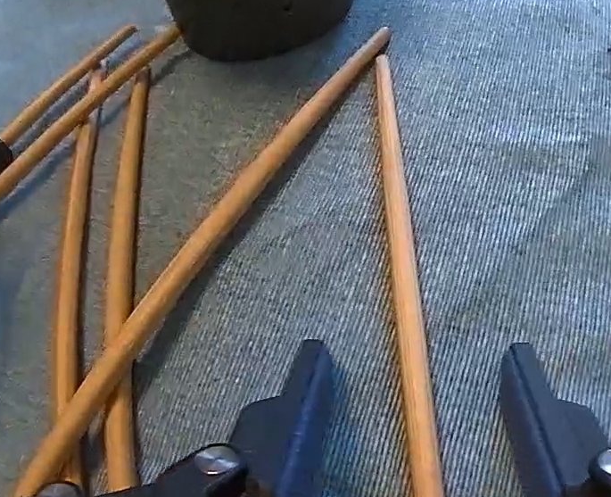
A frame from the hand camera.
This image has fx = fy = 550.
distance the surface at <4, 457> to the surface at <160, 188>: 9.9 cm
depth of the surface at <160, 188>: 17.2 cm
farther object (the surface at <271, 29> | the surface at <45, 349>): The surface at <271, 29>
nearer of the surface at <128, 28> and the surface at <456, 292>: The surface at <456, 292>
distance from the surface at <271, 29> to the surface at <255, 315>: 9.8 cm
depth reading for the surface at <4, 457>: 13.9 cm
d(the surface at <45, 349>, the surface at <128, 28>): 13.8 cm
